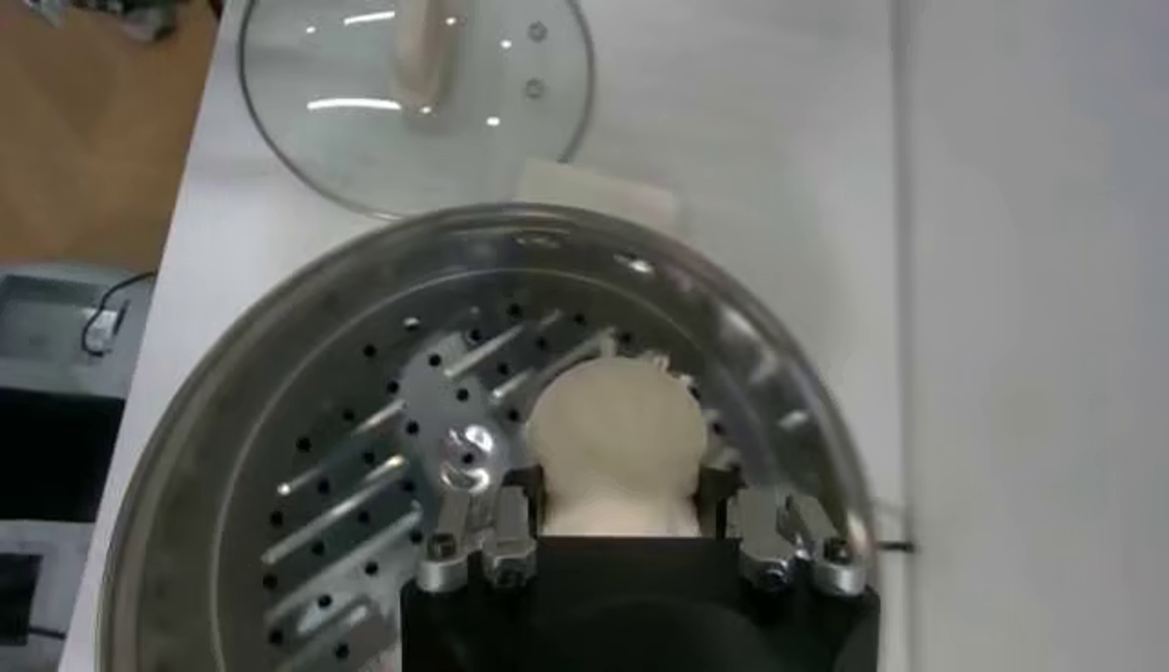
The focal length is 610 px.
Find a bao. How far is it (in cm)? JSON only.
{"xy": [614, 444], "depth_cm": 22.9}
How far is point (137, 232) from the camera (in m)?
1.180
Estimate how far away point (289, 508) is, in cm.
28.5
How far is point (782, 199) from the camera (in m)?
0.536
